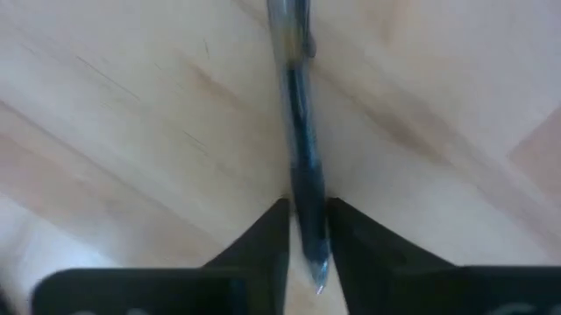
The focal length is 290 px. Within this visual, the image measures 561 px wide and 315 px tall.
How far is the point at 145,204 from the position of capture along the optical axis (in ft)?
0.366

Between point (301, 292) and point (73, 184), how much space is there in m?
0.103

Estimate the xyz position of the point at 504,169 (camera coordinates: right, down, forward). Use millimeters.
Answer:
(81, 4, 103)

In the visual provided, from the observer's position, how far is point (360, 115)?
0.098 metres

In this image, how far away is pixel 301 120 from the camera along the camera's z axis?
0.322 feet

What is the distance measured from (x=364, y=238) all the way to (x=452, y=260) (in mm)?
68

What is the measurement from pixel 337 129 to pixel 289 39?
3.4cm

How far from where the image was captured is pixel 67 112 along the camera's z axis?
3.99 inches

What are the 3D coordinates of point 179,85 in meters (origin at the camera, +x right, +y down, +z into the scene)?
(-0.035, -0.025, 0.097)

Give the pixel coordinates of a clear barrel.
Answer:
(300,150)

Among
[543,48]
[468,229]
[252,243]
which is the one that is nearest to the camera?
[252,243]

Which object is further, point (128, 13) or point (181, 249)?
point (181, 249)

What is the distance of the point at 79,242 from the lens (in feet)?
0.389

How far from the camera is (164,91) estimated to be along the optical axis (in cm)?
9.8

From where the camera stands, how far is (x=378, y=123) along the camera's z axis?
99 mm

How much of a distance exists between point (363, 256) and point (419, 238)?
53mm

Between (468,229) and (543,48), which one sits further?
(468,229)

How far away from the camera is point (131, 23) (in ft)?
0.301
